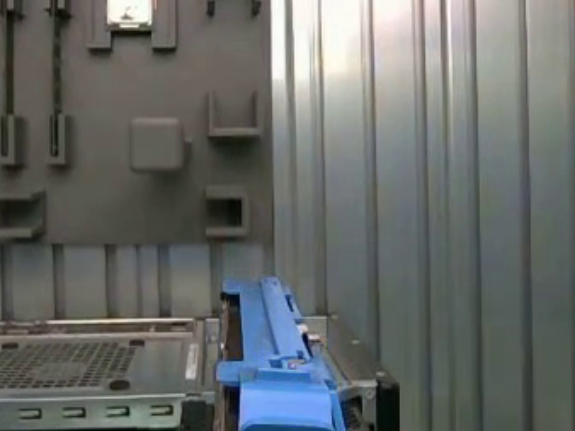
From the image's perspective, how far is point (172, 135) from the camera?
14.09 inches

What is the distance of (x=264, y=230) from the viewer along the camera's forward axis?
20.07 inches

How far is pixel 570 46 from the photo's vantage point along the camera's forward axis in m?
0.528

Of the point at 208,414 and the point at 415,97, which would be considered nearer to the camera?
the point at 208,414

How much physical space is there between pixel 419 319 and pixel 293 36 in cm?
23.6

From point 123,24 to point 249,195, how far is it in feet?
0.508

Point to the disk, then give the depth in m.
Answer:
(276, 408), 0.122 m

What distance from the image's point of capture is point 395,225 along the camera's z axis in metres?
0.522

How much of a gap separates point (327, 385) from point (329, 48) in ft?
1.334

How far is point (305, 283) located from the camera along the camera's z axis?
0.518m

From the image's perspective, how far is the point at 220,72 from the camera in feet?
1.617

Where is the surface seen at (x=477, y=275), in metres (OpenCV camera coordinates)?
(0.144, 0.045, 0.532)

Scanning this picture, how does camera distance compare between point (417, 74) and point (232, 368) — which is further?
point (417, 74)

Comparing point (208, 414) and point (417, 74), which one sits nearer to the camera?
point (208, 414)

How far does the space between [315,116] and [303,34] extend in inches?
2.45

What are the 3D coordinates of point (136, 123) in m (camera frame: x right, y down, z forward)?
(-0.081, -0.050, 0.356)

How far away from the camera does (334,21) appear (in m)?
0.506

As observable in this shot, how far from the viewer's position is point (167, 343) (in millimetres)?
435
